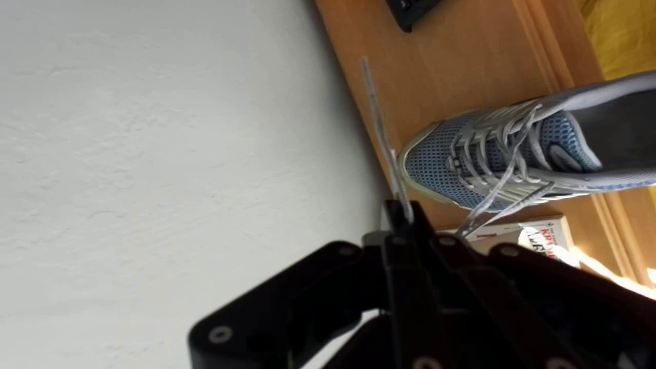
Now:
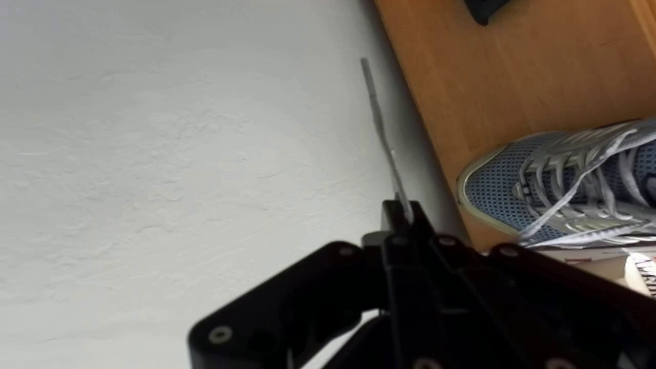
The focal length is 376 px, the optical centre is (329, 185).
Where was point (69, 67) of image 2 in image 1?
[18, 62]
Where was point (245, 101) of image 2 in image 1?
[193, 96]
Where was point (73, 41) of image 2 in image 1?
[20, 37]
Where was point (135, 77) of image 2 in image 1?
[83, 73]
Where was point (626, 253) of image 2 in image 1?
[521, 227]
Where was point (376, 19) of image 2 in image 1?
[319, 21]
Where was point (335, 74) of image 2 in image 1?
[280, 72]
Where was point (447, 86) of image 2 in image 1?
[380, 85]
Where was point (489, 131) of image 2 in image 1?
[416, 126]
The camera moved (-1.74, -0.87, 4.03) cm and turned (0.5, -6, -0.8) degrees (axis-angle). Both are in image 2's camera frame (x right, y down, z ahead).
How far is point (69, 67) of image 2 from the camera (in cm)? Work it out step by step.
In image 1: (18, 62)
Lens distortion: small
With the camera's turn undone = (18, 62) rotated by (-0.5, 6, 0.8) degrees = (81, 71)
Shift in x = 81 - 69 = 12 px
Pixels from centre = 81 - 329 = -248 px
Depth = (focal length * move right - pixels from centre * move ahead) / shift = (376 * (-1.74) - (-248) * 4.03) / 12 = (-654.24 - (-999.44)) / 12 = 345.2 / 12 = 28.8 cm
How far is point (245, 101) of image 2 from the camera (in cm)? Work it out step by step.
In image 1: (193, 96)
Lens distortion: small
With the camera's turn undone = (193, 96) rotated by (-0.5, 6, 0.8) degrees = (237, 101)
Shift in x = 237 - 245 = -8 px, too small to triangulate
Estimated depth ~ 36.5 cm
